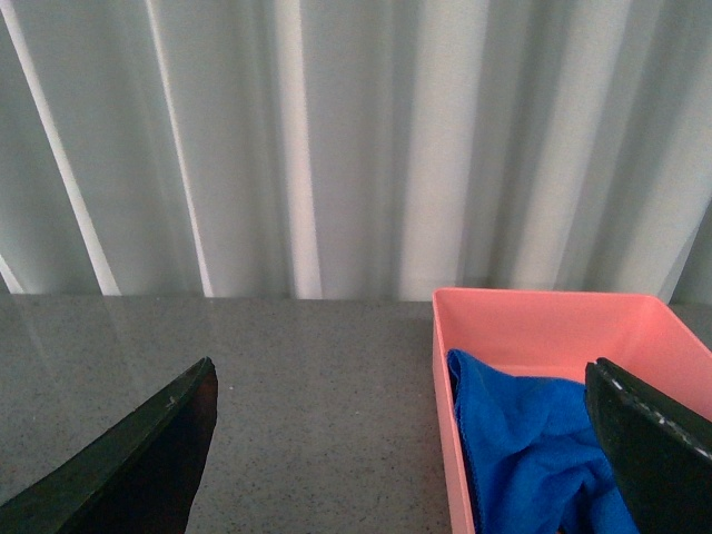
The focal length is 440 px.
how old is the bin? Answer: can't tell from a photo
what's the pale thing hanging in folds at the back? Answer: a curtain
How far into the scene is the surface at (203, 254), counting from the camera, in meters? Round it. Answer: 0.64m
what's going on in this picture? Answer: a pink bin with a blue cloth in it sits on a speckled grey surface in front of a pale curtain, with two dark gripper fingers in the foreground.
